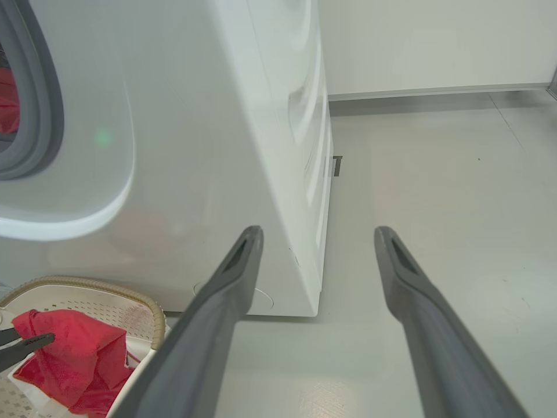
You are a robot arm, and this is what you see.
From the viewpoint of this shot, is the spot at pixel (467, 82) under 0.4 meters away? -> No
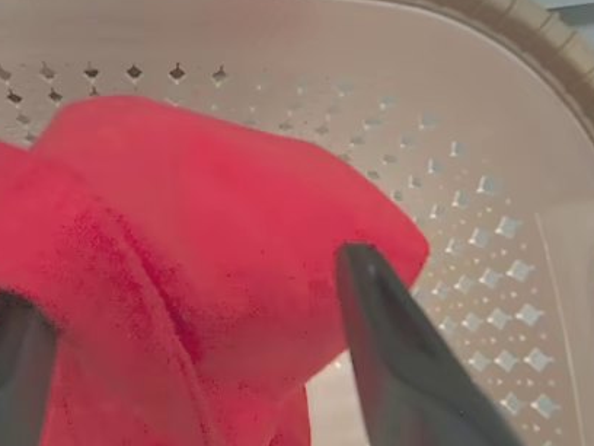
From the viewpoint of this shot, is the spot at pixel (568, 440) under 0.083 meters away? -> No
